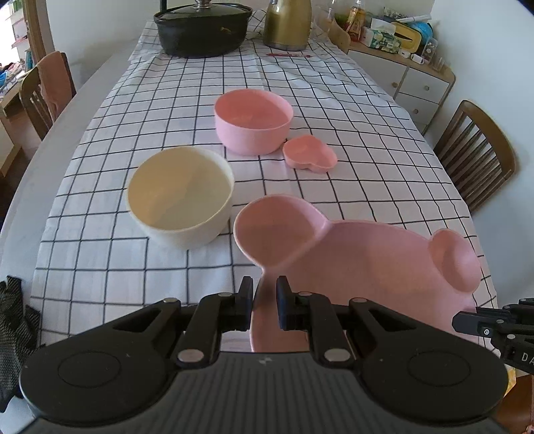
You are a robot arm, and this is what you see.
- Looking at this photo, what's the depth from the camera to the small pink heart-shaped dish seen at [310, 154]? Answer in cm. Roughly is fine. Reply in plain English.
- 34 centimeters, roughly.
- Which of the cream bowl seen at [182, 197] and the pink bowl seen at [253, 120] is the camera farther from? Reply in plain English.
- The pink bowl is the farther one.
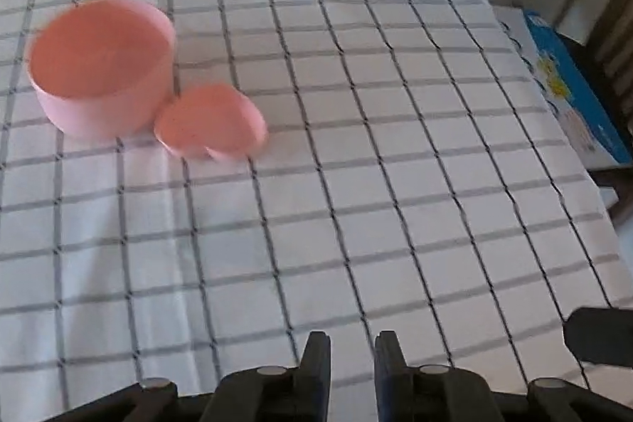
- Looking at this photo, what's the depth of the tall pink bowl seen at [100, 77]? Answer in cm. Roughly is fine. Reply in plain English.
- 38 centimeters, roughly.
